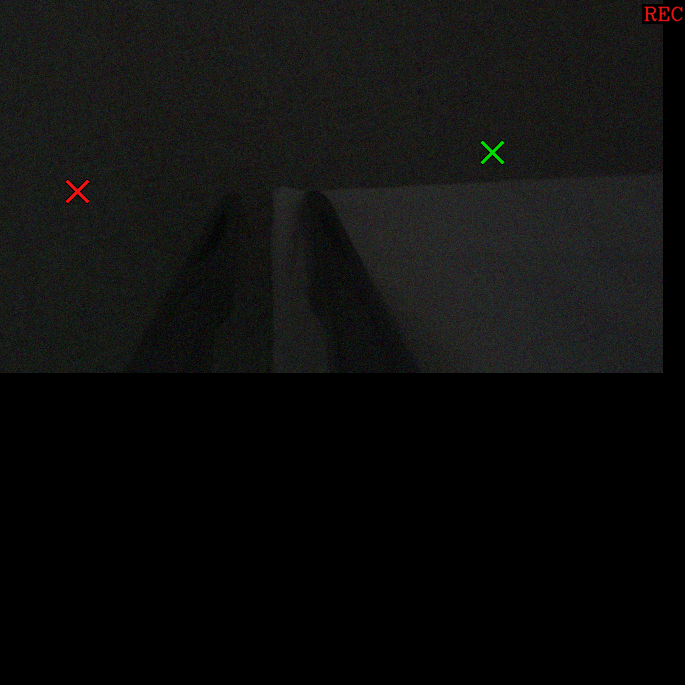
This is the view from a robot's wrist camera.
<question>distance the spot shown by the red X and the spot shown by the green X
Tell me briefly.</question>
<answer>Around 10.6 centimetres, point to point.</answer>
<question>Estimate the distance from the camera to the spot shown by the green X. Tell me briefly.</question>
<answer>Estimated at 10.7 centimetres.</answer>
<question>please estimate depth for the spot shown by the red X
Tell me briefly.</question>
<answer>8.8 centimetres.</answer>
